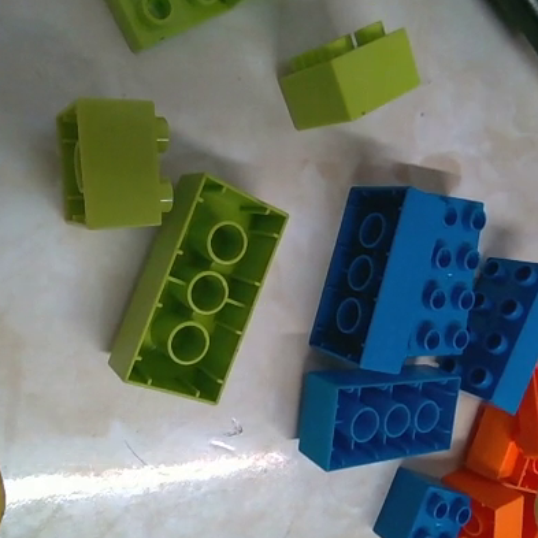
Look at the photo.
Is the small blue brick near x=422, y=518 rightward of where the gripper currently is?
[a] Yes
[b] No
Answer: a
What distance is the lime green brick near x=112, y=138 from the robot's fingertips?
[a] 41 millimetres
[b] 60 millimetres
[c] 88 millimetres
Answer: c
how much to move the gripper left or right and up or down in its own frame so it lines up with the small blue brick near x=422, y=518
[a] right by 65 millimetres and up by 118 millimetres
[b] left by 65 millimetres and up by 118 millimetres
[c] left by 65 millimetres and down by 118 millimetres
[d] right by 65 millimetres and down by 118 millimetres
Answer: d
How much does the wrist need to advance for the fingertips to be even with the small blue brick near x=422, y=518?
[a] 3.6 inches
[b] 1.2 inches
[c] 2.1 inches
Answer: a
